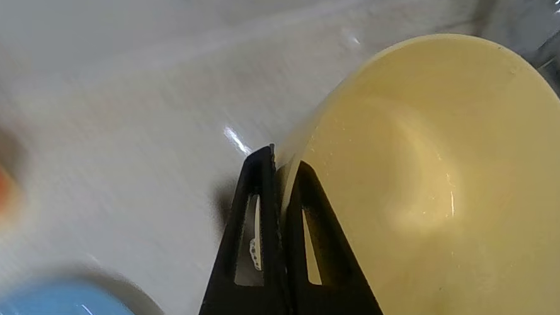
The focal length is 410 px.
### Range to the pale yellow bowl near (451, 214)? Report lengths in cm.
18.4 cm.

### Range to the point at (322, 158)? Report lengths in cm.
16.2 cm.

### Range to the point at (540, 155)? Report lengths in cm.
16.0 cm.

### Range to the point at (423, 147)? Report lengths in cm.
18.2 cm.

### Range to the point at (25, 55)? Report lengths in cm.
31.6 cm.

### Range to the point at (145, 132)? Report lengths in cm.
36.5 cm.

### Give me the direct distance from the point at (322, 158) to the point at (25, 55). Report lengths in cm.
28.4 cm.

